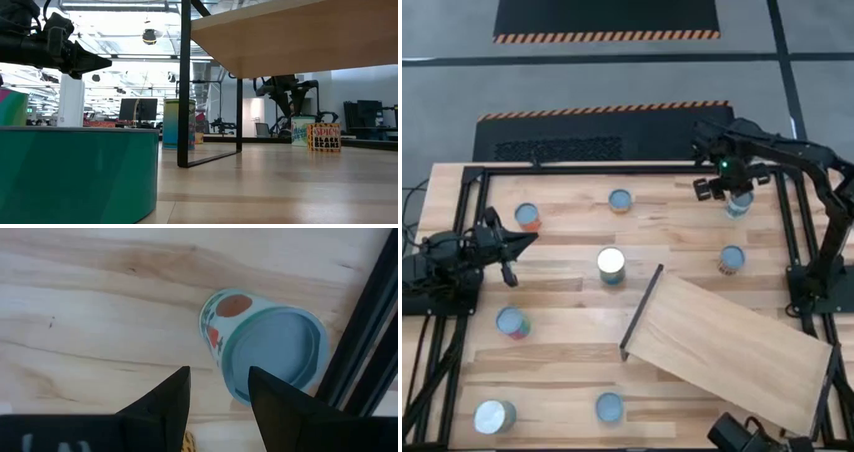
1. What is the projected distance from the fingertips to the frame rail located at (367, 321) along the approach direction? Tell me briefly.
Something like 3.8 inches.
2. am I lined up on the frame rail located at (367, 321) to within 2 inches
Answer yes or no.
no
